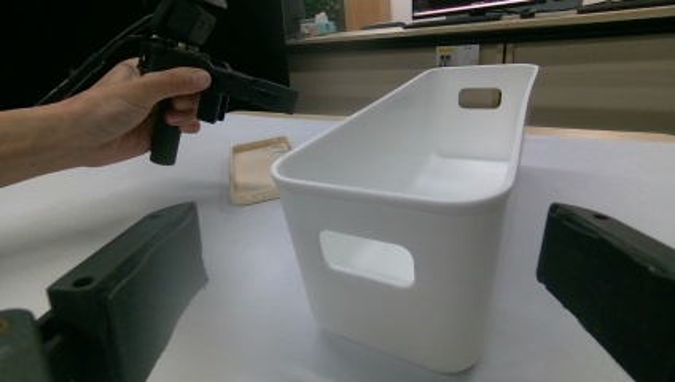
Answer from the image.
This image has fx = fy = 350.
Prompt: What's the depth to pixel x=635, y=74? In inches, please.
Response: 46.0 inches.

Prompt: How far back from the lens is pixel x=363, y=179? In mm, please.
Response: Estimated at 240 millimeters.

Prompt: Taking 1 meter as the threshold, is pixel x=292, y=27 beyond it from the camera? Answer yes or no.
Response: Yes

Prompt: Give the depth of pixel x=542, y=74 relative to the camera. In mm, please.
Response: Its depth is about 1306 millimeters.

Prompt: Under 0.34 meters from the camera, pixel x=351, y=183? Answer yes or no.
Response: Yes

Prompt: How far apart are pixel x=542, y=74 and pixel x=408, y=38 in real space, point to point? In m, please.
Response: Approximately 0.553 meters.

